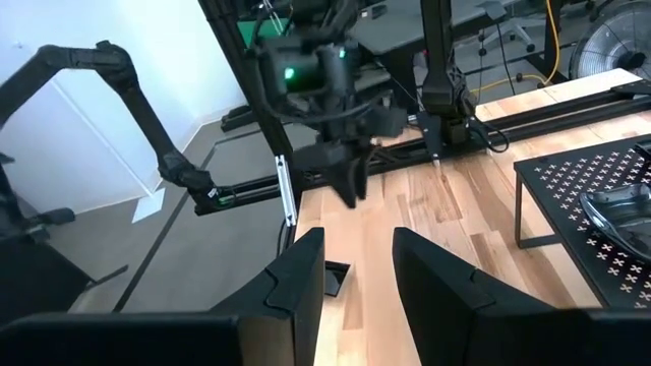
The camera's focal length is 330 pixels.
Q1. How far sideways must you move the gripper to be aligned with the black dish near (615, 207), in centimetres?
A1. right 24.7cm

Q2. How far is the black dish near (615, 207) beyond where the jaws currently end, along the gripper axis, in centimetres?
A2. 17.4cm

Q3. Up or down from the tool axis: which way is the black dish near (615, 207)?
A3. down

